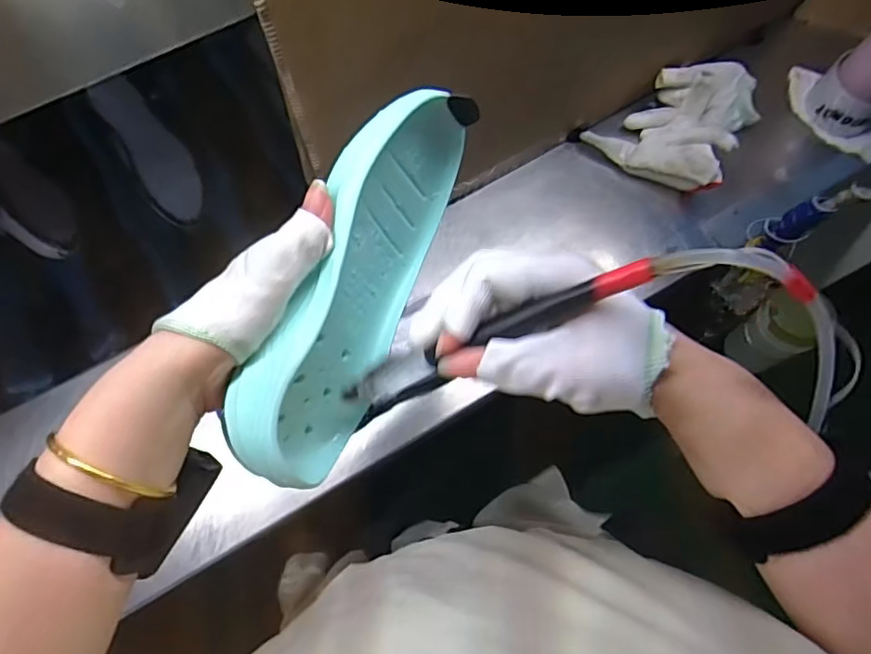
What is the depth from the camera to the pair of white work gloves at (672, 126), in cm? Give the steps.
Edges: (578, 138), (737, 138)
True size across the view ≈ 18.5 cm
Size in pixels = 737 - 578 = 159 px
Focal length ≈ 590 px
Depth = focal length · true size / size in pixels = 590 · 18.5 / 159 = 68.6 cm
